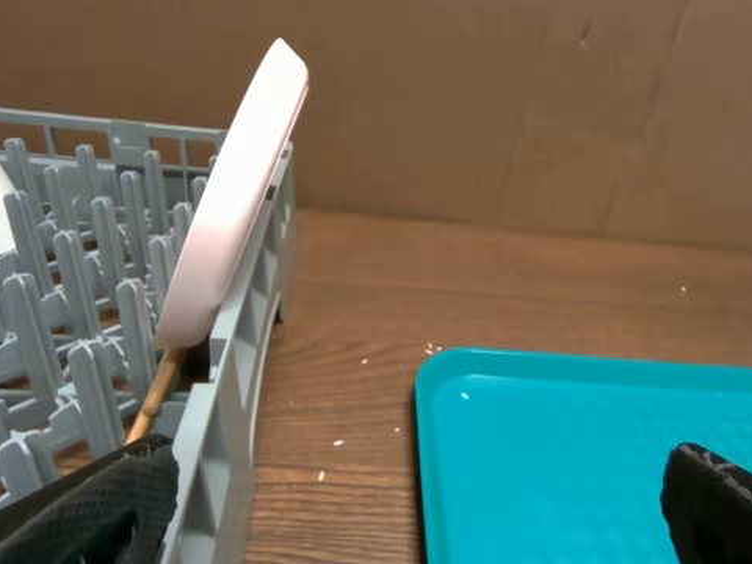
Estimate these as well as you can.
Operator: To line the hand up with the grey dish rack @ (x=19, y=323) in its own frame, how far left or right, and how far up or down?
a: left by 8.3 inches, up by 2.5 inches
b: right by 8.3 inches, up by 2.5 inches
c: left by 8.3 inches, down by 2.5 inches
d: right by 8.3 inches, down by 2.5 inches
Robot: c
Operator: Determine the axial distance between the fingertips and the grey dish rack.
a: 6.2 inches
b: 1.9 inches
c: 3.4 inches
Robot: a
